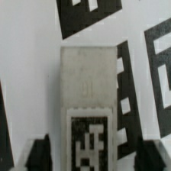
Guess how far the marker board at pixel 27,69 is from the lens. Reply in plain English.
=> It's 3.7 inches away.
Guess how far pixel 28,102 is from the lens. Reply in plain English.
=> It's 3.7 inches away.
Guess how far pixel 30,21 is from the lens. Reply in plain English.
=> It's 3.7 inches away.
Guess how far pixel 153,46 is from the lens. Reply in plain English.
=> It's 3.6 inches away.
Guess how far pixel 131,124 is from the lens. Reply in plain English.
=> It's 3.7 inches away.
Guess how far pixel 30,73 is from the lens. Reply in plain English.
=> It's 3.7 inches away.
